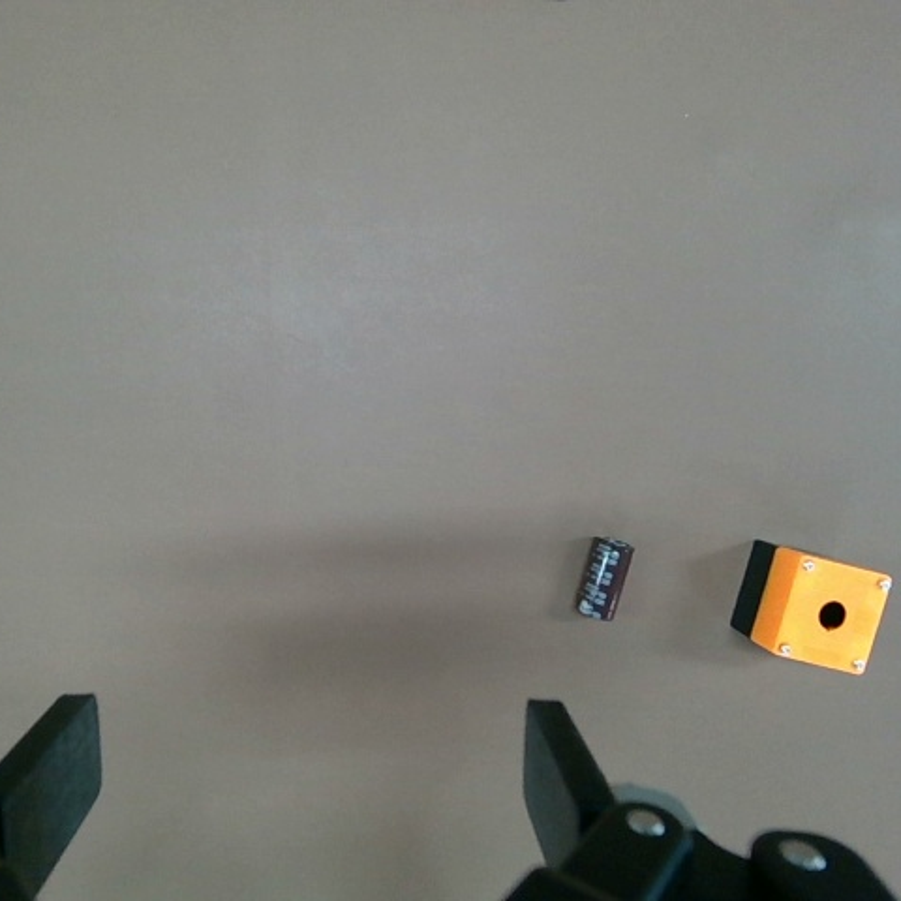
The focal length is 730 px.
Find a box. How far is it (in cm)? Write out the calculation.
Location: (813, 607)
Edge pixels: (795, 661), (823, 558)
Size in pixels = √((823 - 795)² + (661 - 558)²) = 107 px
True size ≈ 8.0 cm
Depth = focal length × true size / size in pixels = 730 × 8.0 / 107 = 54.6 cm
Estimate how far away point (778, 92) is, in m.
0.56
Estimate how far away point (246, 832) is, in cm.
60.3
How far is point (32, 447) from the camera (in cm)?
57.2
